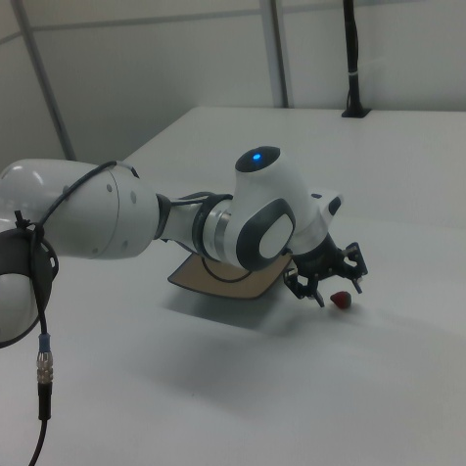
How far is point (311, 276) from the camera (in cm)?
101.6
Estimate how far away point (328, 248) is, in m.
0.959
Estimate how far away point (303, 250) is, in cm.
93.0
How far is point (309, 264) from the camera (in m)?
0.964
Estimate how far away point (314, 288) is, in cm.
103.2
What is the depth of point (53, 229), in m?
0.616
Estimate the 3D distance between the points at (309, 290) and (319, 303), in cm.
4.5
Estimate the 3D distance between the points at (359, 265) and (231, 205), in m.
0.287
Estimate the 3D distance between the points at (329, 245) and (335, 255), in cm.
2.7
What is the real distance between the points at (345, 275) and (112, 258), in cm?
46.6
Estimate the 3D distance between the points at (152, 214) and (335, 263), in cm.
41.9
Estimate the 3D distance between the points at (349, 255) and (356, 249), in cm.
1.6
